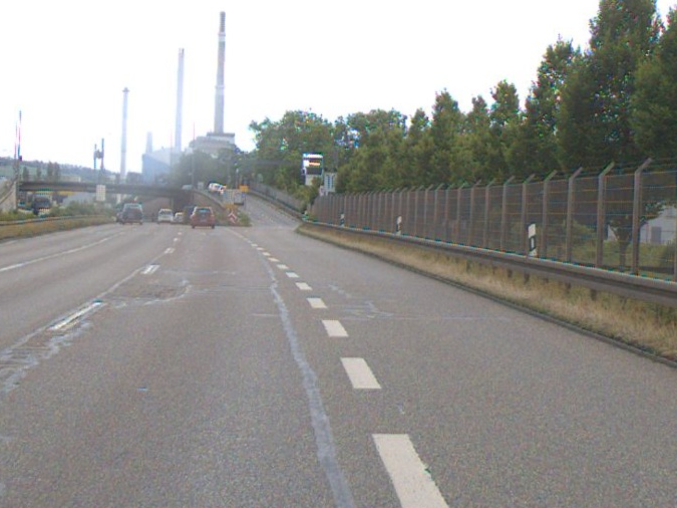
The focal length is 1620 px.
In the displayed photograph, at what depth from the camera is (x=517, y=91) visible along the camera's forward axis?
179 ft

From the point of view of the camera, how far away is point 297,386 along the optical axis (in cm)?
1445

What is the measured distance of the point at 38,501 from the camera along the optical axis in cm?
844

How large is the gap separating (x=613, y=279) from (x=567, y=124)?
16044 mm

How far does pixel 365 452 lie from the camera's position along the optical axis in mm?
10375

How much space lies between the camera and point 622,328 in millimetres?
20002

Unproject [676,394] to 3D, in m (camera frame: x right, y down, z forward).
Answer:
(2.96, 1.16, 14.12)

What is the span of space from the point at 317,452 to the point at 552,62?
37265mm

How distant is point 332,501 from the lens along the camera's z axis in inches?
343

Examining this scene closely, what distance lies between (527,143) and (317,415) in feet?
112

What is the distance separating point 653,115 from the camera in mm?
29948

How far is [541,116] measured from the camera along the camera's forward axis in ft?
151

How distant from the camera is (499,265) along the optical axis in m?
32.6

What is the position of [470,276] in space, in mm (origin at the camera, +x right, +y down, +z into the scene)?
(2892, 458, 35299)

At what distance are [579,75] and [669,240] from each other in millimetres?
15735

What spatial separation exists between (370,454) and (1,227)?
199ft

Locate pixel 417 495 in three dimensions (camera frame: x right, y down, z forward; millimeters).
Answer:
(435, 1245, 8837)
